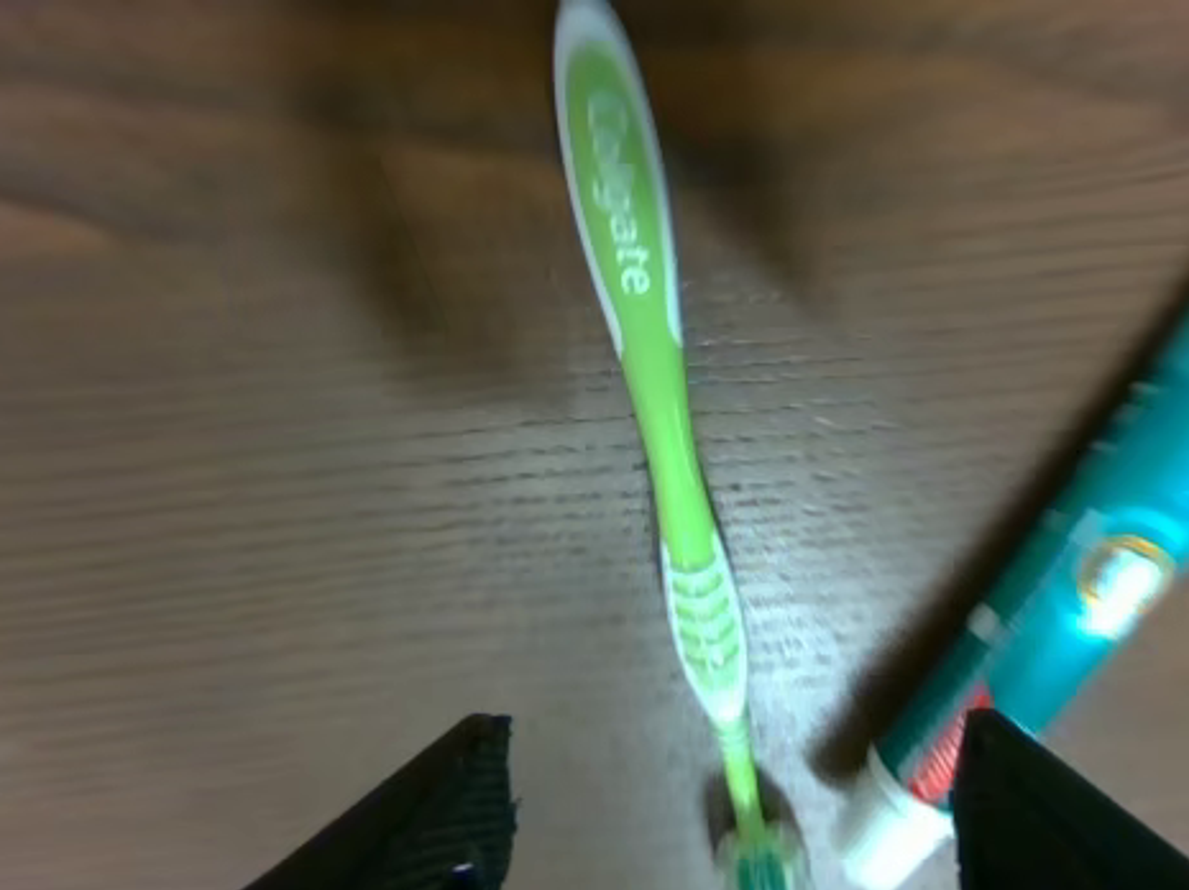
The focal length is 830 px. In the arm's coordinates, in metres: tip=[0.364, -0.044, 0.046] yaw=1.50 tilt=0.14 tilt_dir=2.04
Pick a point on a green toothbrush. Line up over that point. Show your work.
Green toothbrush: at (609, 136)
Going straight down, the gripper lands at: (675, 562)
Error right in the image ≈ -0.008 m
Error up in the image ≈ 0.066 m
Image right, in the arm's axes = (cos(yaw), sin(yaw)) = (cos(1.50), sin(1.50)) = (0.071, 0.997)
Image up, in the arm's axes = (-sin(yaw), cos(yaw)) = (-0.997, 0.071)
Move = error right × image right + error up × image up = -0.008 × (0.071, 0.997) + 0.066 × (-0.997, 0.071) = (-0.066, -0.003) m
New position = tip + move = (0.364, -0.044) + (-0.066, -0.003) = (0.298, -0.047) m
Length of the move = √((-0.066)² + (-0.003)²) = 0.066 m
Already lined up (within 0.02 m)? 0.066 ≥ 0.02, so no
